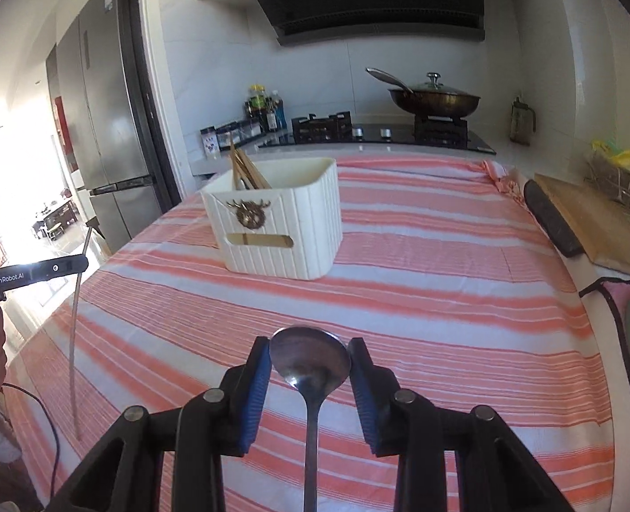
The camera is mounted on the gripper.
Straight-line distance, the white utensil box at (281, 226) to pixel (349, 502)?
27.7 cm.
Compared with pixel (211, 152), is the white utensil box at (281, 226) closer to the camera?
Yep.
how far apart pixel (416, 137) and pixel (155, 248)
77.0 cm.
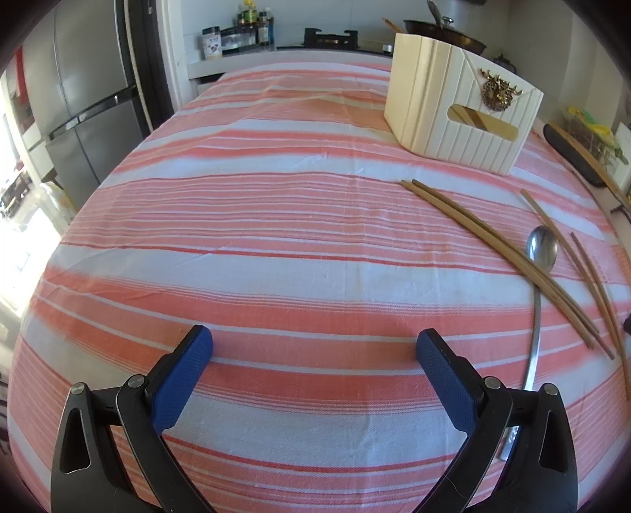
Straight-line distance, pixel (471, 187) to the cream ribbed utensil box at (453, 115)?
7.2 cm.
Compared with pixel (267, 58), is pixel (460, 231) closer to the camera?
Yep.
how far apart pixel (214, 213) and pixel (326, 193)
8.0 cm.
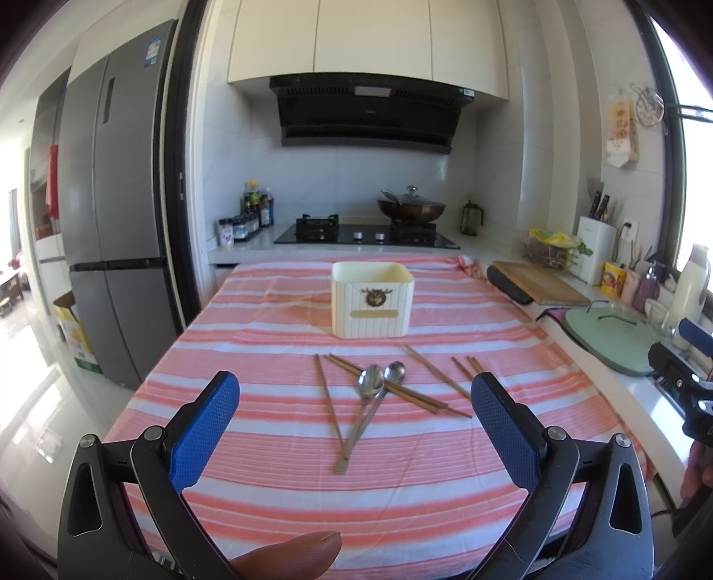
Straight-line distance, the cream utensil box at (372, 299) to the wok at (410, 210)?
68.8 cm.
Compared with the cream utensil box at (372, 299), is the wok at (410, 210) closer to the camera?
Nope.
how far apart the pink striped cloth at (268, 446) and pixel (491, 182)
141.5 cm.
